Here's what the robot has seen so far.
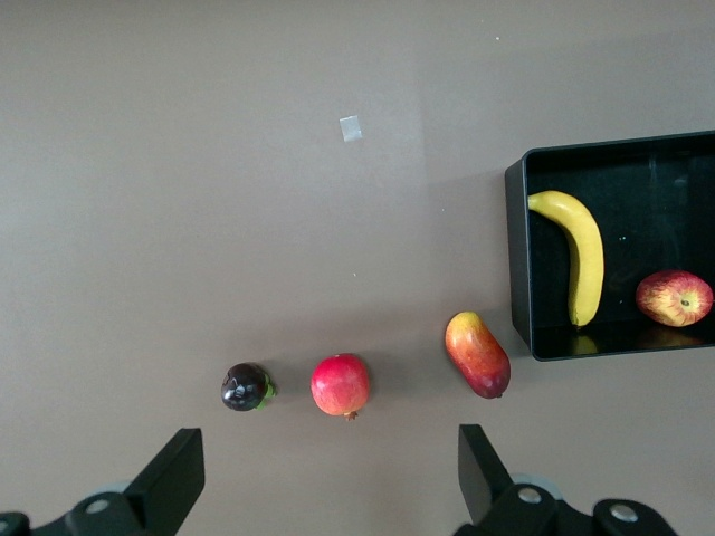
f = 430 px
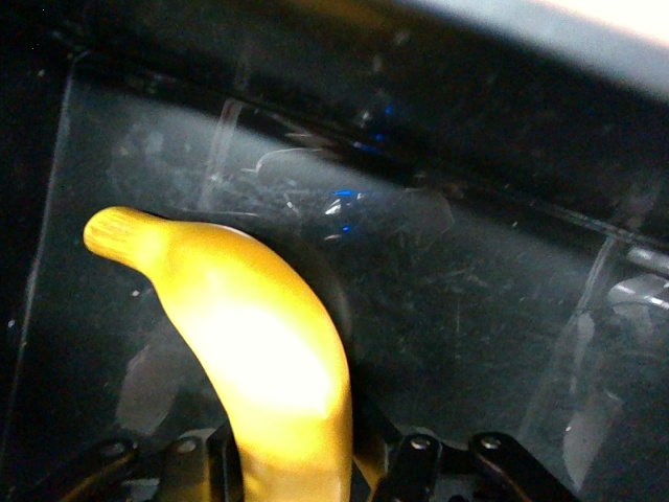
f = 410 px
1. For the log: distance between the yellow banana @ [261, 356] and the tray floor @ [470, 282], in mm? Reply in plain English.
Roughly 75 millimetres in a straight line.
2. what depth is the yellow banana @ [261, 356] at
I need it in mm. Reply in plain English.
It's roughly 113 millimetres from the lens.
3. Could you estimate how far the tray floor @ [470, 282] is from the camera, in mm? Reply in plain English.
About 141 millimetres.
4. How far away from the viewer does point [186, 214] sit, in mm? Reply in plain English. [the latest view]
Approximately 143 millimetres.
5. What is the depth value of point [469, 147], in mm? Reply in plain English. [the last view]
The depth is 114 millimetres.
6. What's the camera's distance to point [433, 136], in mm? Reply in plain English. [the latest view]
Approximately 114 millimetres.
